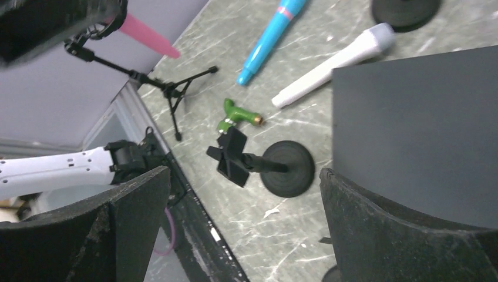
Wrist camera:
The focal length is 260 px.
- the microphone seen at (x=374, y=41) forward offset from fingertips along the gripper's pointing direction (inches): 12
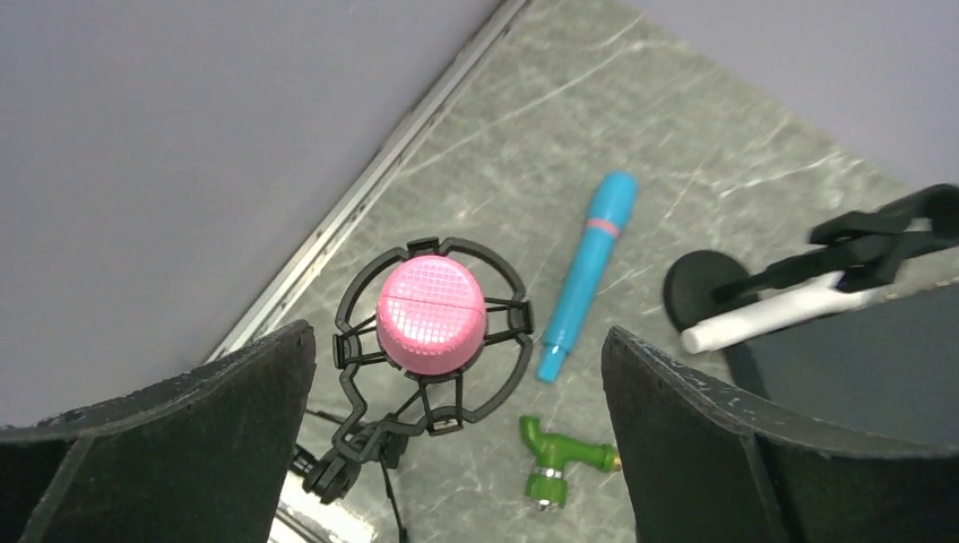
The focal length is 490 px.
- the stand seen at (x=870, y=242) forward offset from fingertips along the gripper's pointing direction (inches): 5
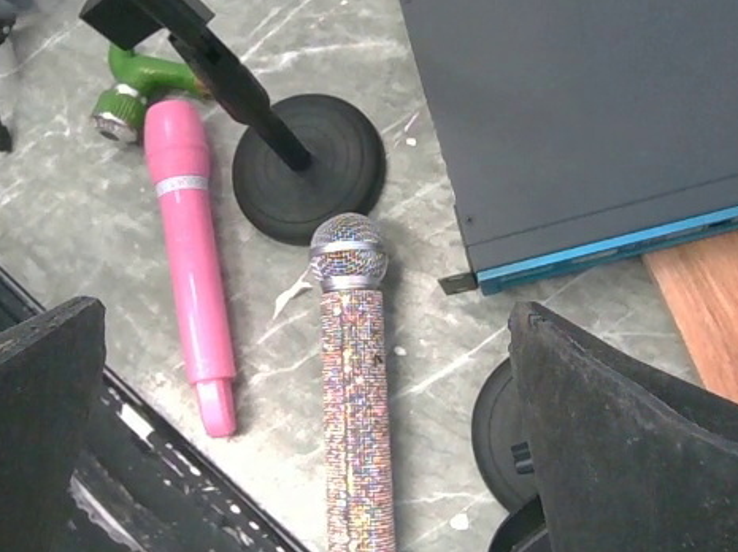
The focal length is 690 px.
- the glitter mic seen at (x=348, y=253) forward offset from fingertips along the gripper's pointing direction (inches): 7
